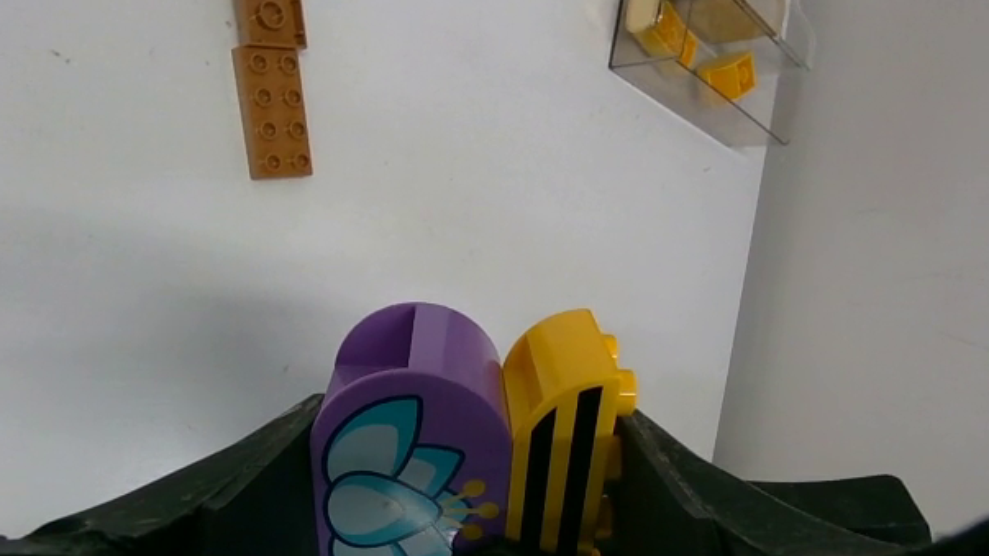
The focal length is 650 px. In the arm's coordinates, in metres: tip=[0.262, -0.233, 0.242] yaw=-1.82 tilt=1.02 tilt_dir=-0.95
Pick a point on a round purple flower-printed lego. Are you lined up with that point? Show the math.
Round purple flower-printed lego: at (404, 461)
Going straight down, the gripper lands at: (472, 415)
Gap right in the image: about -0.028 m
Gap up in the image: about -0.001 m
Image right, in the arm's axes = (cos(yaw), sin(yaw)) = (cos(-1.82), sin(-1.82)) = (-0.247, -0.969)
Image up, in the arm's axes = (-sin(yaw), cos(yaw)) = (0.969, -0.247)
Move = gap right * image right + gap up * image up = -0.028 * (-0.247, -0.969) + (-0.001) * (0.969, -0.247) = (0.006, 0.027) m
Goal = tip + move = (0.262, -0.233) + (0.006, 0.027) = (0.268, -0.206) m
Distance to move = sqrt(0.006^2 + 0.027^2) = 0.028 m
Lined up (within 0.02 m)? 0.028 >= 0.02, so no
